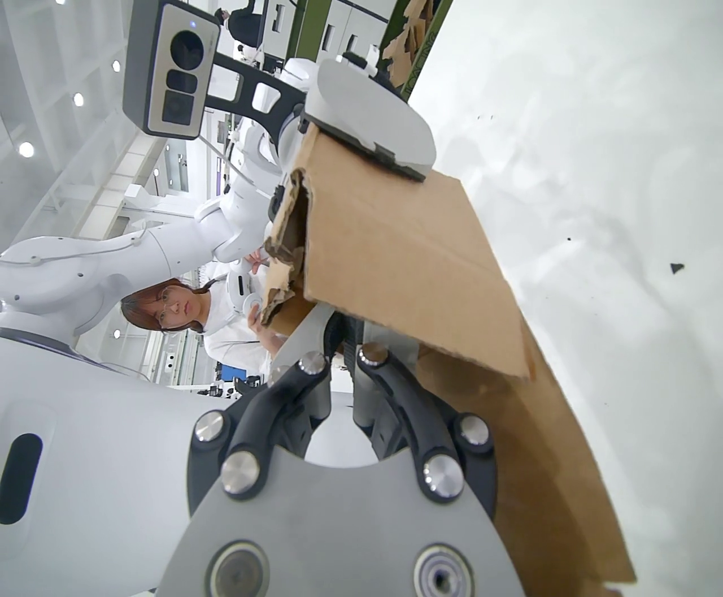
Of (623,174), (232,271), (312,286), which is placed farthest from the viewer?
(232,271)

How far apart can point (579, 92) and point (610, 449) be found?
302mm

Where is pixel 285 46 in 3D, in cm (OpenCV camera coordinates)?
(-30.5, -109.9, 119.0)

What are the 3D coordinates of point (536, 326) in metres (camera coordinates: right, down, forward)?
(0.180, 0.041, 0.255)

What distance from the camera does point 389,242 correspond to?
79 millimetres

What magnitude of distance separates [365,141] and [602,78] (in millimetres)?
265

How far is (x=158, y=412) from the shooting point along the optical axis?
298mm

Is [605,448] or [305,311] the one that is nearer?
[305,311]

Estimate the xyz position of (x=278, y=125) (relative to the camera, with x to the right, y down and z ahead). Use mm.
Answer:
(-58, -124, 207)

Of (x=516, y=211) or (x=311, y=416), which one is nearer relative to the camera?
(x=311, y=416)

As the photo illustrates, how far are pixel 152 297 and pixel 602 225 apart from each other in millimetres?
994

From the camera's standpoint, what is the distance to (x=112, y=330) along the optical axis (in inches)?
156.38

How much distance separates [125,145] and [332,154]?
6679 millimetres

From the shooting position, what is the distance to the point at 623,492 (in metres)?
0.174

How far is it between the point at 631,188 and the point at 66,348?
587 millimetres

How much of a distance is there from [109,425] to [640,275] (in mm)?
489

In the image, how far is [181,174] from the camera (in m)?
5.211

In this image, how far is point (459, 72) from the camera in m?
0.363

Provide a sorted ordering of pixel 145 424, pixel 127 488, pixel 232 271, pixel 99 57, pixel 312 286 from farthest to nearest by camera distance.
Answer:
pixel 99 57, pixel 232 271, pixel 145 424, pixel 127 488, pixel 312 286

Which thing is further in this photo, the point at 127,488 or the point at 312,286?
the point at 127,488

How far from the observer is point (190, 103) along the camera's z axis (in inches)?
5.78

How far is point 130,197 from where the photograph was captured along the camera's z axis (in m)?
4.243

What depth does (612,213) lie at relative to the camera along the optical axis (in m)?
0.199
